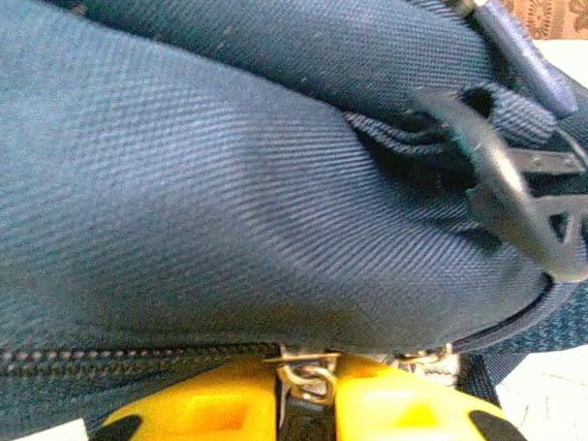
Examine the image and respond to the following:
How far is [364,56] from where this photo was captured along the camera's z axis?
0.215 ft

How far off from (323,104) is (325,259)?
0.03 metres

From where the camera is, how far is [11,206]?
0.143 ft

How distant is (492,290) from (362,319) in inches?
1.03

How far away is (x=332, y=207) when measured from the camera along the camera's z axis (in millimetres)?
63

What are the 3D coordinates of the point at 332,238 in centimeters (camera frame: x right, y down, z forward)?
(0.6, 0.3, 6.2)

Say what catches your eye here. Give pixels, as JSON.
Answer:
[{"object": "black buckle", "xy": [542, 195]}]

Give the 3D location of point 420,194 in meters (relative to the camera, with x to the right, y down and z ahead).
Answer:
(0.022, -0.004, 0.070)

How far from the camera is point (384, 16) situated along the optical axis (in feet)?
0.21

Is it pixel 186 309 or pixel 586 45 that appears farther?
pixel 586 45

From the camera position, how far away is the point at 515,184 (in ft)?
0.21

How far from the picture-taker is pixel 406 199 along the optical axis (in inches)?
2.71

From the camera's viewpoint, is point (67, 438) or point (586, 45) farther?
point (586, 45)

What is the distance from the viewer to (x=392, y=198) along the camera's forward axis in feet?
0.22

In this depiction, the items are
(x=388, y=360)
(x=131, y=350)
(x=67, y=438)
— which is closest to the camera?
(x=131, y=350)

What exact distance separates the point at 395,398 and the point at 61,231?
0.193 feet

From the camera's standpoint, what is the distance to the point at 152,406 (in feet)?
0.22

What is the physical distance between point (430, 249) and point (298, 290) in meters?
0.02
